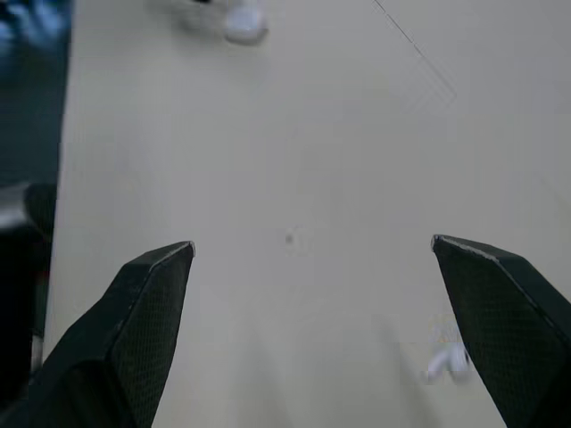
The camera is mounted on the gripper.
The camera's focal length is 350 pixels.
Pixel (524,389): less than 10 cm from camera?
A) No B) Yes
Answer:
B)
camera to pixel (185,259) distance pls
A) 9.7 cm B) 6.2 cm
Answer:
A)
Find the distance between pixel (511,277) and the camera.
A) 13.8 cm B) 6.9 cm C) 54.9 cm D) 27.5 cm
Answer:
B)
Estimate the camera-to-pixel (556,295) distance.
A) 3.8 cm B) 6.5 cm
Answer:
B)
